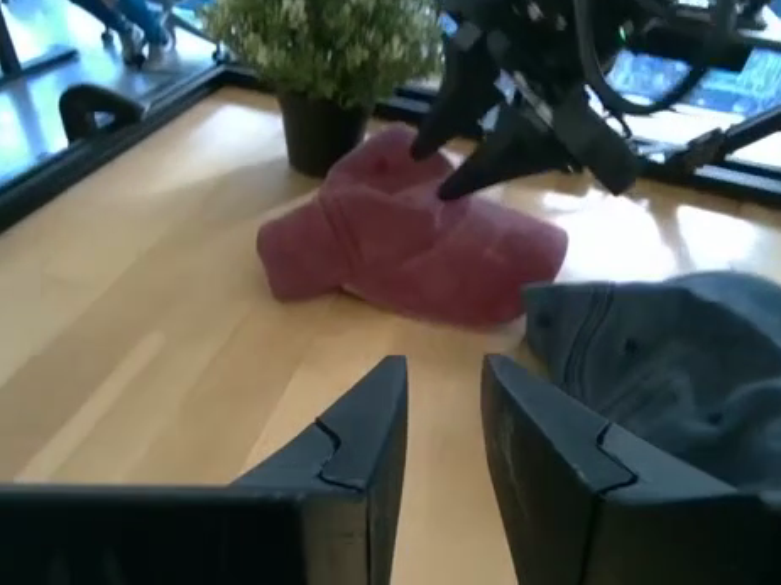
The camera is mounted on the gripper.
1. Which side of the maroon hat at <435, 257>, left or right, should a spoon go if it must sit between the maroon hat at <435, 257> and the dark blue hat at <693, 355> in the picture? Format: JSON
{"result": "right"}
2. Picture this frame reflected across its vertical center line. On which side of the dark blue hat at <693, 355>, left or right, does the maroon hat at <435, 257> land? Format: JSON
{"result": "right"}
